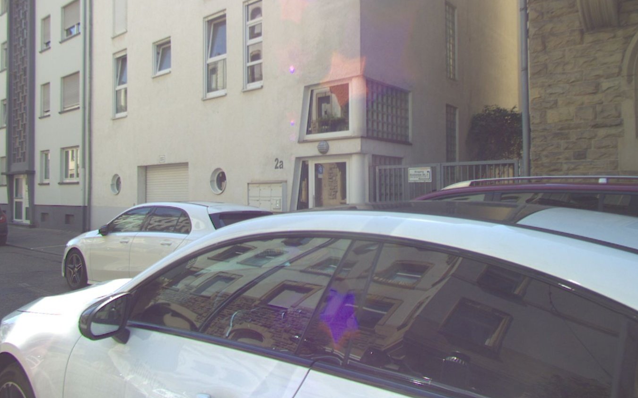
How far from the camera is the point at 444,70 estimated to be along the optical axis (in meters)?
12.6

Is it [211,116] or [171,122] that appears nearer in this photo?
[211,116]

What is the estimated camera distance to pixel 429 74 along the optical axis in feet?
39.0

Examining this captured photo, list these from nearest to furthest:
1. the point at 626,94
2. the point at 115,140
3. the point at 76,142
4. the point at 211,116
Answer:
1. the point at 626,94
2. the point at 211,116
3. the point at 115,140
4. the point at 76,142

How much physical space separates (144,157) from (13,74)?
11781 mm

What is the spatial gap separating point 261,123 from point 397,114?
10.4 ft

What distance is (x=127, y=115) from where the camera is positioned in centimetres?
1500

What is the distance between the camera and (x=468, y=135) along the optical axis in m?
13.9

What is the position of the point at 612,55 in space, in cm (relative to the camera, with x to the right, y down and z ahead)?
(419, -200, 695)

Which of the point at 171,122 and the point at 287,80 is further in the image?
the point at 171,122

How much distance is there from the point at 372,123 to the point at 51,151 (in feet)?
49.2

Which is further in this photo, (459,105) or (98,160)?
(98,160)

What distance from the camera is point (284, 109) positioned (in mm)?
10724

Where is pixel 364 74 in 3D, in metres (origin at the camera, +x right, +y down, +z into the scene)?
(0.92, -2.46, 9.54)

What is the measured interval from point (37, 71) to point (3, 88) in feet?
14.1

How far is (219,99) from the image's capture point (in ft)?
39.9

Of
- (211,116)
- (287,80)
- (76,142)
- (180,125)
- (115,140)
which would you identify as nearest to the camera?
(287,80)

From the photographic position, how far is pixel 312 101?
10.6 m

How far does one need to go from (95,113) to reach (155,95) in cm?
392

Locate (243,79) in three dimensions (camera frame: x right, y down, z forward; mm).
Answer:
(-1897, -2903, 11588)

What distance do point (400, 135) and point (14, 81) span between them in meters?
19.7

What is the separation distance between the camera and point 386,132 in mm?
10309

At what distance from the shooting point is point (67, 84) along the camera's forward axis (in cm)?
1809
